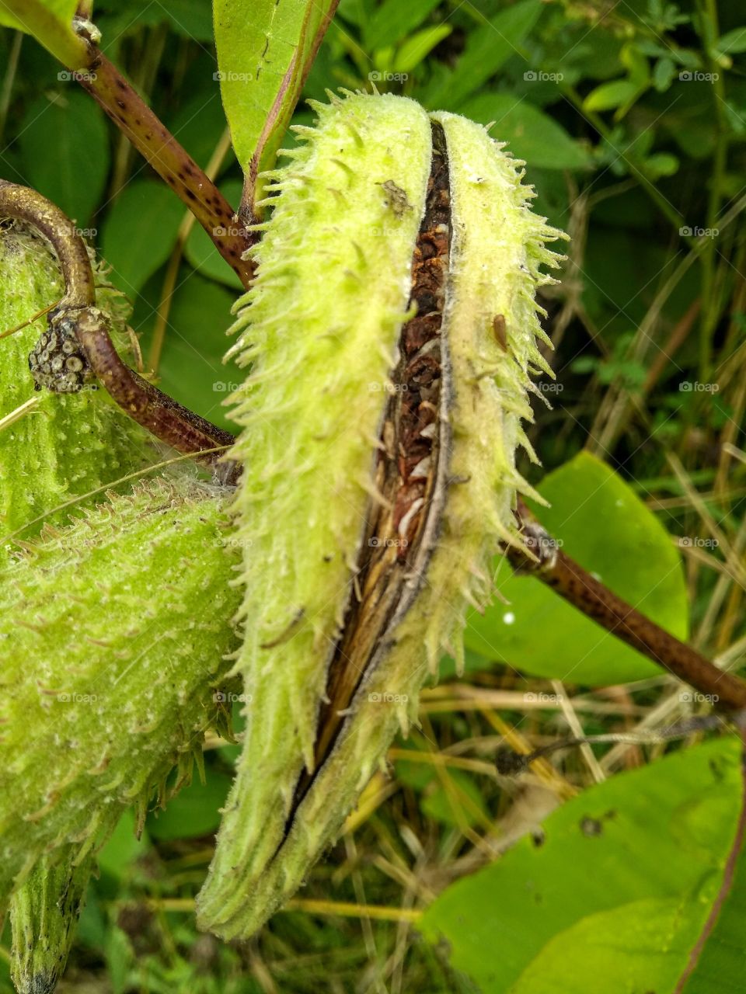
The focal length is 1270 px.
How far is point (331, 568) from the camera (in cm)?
12.9
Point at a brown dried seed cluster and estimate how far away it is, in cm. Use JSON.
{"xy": [60, 358], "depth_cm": 15.2}
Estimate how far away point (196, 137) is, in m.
0.21
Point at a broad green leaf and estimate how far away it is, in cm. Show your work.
Location: (604, 554)
Endpoints: (538, 675), (634, 494)
Span in the image = sqrt((634 - 538)^2 + (675 - 494)^2) = 205 px
Actual span: about 3.5 cm
Depth = focal length * actual span / span in the image = 1270 * 3.5 / 205 = 21.7 cm
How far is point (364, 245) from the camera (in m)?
0.13
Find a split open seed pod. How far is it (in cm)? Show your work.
Location: (365, 458)
Endpoints: (245, 936), (430, 118)
Span in the image = sqrt((430 - 245)^2 + (936 - 118)^2) = 839 px
Actual span: about 8.8 cm
Depth = focal length * actual span / span in the image = 1270 * 8.8 / 839 = 13.3 cm
